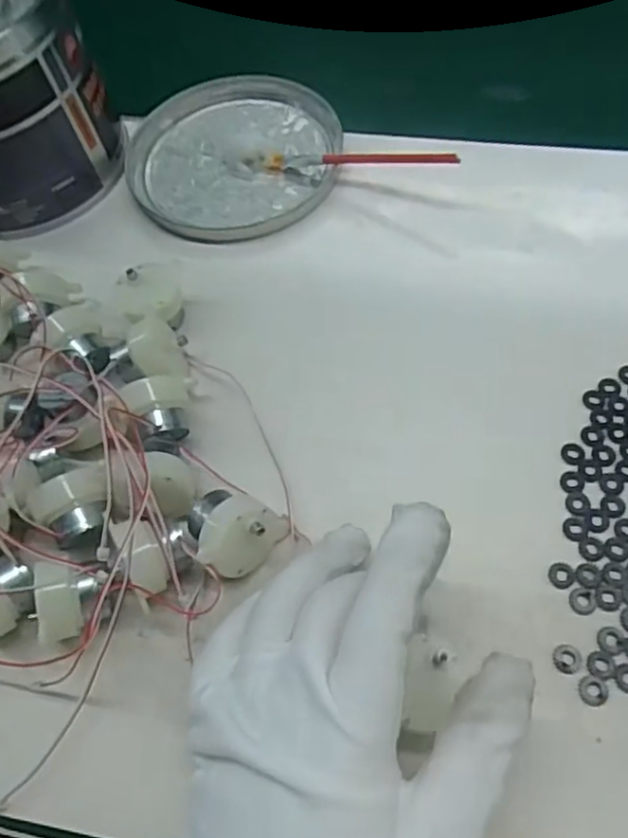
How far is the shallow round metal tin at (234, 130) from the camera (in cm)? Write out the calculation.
Edge pixels: (127, 150), (343, 150)
Real span ≈ 13.4 cm
Span in the image = 343 - 127 = 216 px
Focal length ≈ 630 px
Distance from the camera = focal length · real span / span in the image = 630 · 13.4 / 216 = 39.1 cm
